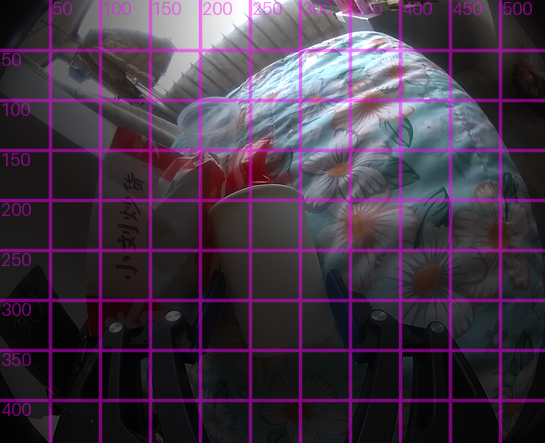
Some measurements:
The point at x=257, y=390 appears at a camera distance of 12.3 cm.
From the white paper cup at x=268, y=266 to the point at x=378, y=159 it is 10.4 cm.
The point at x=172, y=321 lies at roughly 6.8 cm from the camera.
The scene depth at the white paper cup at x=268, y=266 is 9.6 cm.
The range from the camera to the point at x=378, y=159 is 12.9 cm.
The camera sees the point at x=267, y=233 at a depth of 9.9 cm.
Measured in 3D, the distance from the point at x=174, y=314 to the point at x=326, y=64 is 29.3 cm.
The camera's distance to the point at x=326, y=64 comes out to 20.6 cm.
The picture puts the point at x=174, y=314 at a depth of 7.3 cm.
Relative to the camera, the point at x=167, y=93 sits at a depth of 179.1 cm.
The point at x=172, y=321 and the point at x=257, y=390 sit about 10.8 cm from each other.
